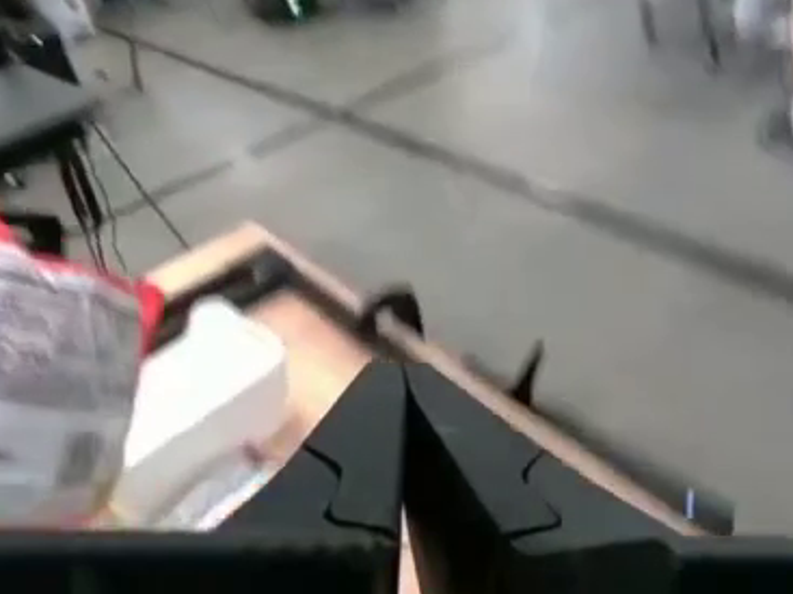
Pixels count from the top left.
Operator: Quick sanity check: is the held packet at (27, 387) closer than 13 cm to the end effector tips? Return a boolean.
Robot: false
